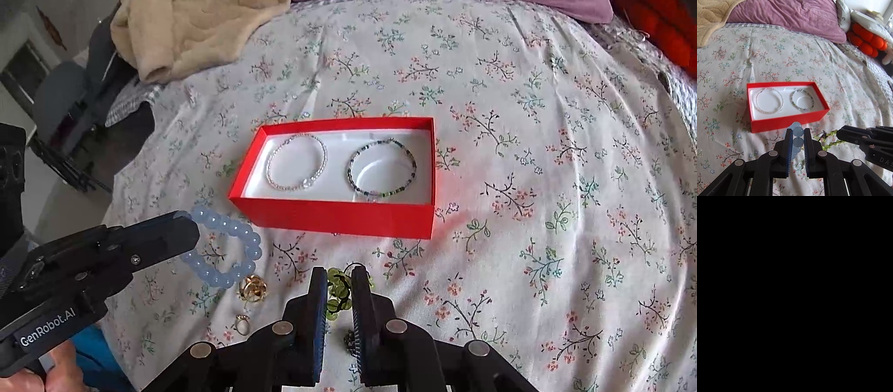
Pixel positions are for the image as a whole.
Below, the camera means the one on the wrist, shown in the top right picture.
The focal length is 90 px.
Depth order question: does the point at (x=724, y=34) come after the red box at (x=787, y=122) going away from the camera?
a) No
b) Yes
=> b) Yes
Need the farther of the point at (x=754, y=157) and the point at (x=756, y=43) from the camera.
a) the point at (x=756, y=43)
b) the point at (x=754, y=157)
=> a) the point at (x=756, y=43)
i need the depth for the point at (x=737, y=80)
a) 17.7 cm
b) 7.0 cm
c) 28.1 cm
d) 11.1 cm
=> c) 28.1 cm
